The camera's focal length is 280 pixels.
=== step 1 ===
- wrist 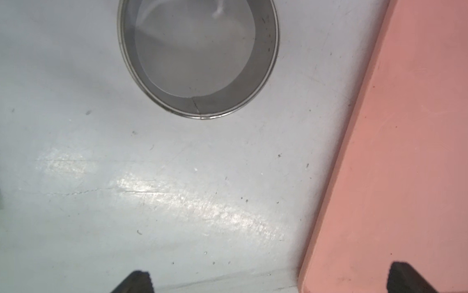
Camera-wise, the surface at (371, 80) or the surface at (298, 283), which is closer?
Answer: the surface at (371, 80)
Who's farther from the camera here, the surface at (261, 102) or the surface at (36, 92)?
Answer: the surface at (261, 102)
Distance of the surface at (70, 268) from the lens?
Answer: 176mm
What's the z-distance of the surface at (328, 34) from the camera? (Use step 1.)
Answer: 168mm
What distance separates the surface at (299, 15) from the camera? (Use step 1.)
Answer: 159mm
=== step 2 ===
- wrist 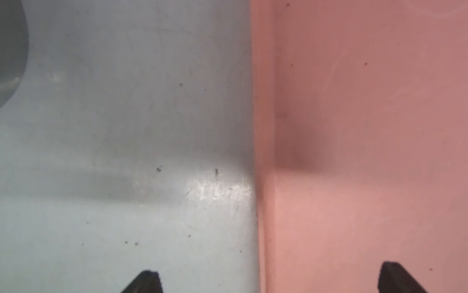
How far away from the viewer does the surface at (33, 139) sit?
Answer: 110mm
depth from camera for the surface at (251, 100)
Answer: 109mm
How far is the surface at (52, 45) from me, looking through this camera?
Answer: 98mm
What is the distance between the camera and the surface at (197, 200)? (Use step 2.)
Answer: 125mm
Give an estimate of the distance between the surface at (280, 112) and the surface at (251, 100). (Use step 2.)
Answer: 13mm
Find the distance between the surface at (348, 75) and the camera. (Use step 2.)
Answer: 108mm
